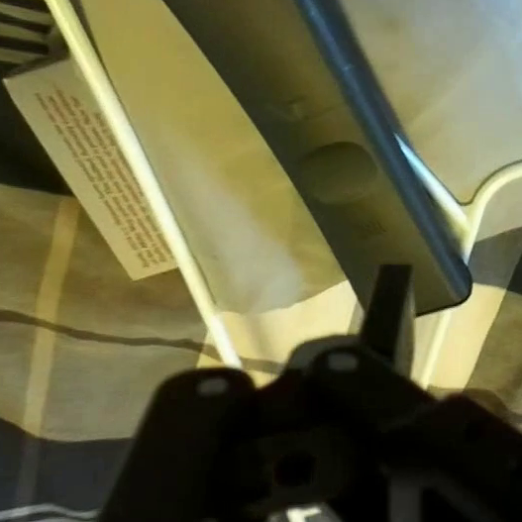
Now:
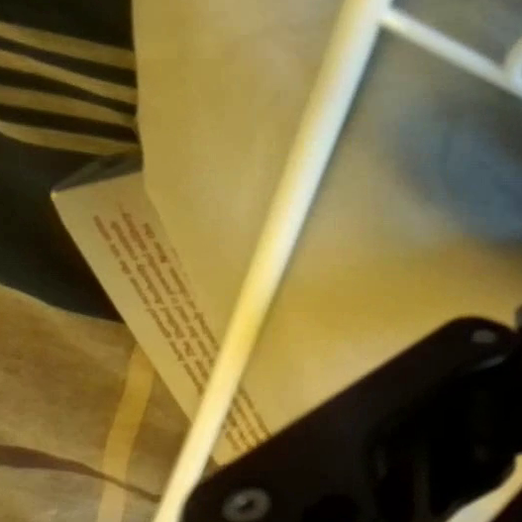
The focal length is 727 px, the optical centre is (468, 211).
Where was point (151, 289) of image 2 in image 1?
[78, 145]
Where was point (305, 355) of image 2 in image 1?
[193, 172]
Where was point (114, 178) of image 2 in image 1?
[49, 66]
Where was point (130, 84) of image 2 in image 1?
[42, 10]
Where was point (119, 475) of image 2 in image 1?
[50, 317]
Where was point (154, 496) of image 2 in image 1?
[79, 333]
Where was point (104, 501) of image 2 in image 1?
[37, 344]
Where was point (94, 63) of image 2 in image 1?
out of view
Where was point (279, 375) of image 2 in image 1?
[177, 189]
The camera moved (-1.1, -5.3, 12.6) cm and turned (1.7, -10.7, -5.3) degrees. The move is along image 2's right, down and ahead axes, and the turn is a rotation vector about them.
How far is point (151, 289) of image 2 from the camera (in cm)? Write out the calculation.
Match in image 1: (78, 145)
Lens distortion: small
With the camera's turn undone = (78, 145) rotated by (-1.7, 10.7, 5.3) degrees = (245, 144)
Disparity in y = 144 - 289 = -145 px
Pixels from centre = 144 - 211 = -67 px
Depth = (focal length * move down - pixels from centre * move ahead) / disparity = (727 * (-5.3) - (-67) * 12.6) / (-145) = (-3853.1 - (-844.2)) / (-145) = -3008.9 / (-145) = 20.8 cm
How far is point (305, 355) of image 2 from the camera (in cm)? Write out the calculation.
Match in image 1: (193, 172)
Lens distortion: small
With the camera's turn undone = (193, 172) rotated by (-1.7, 10.7, 5.3) degrees = (343, 177)
Disparity in y = 177 - 355 = -178 px
Pixels from centre = 177 - 211 = -34 px
Depth = (focal length * move down - pixels from centre * move ahead) / disparity = (727 * (-5.3) - (-34) * 12.6) / (-178) = (-3853.1 - (-428.4)) / (-178) = -3424.7 / (-178) = 19.2 cm
